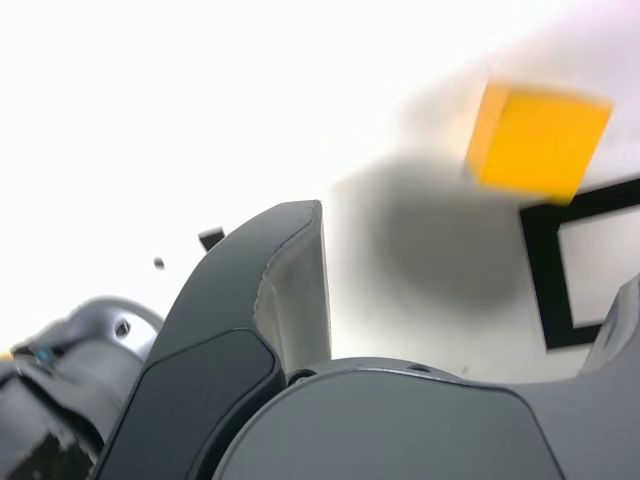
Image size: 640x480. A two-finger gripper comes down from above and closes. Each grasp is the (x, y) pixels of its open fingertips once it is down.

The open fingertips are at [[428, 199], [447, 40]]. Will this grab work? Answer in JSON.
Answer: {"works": false, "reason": "misses"}

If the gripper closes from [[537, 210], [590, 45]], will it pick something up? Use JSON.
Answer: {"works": true}

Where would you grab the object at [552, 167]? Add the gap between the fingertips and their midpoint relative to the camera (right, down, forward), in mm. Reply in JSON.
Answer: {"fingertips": [[485, 64], [534, 198]], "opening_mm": 72, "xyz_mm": [93, -50, 186]}

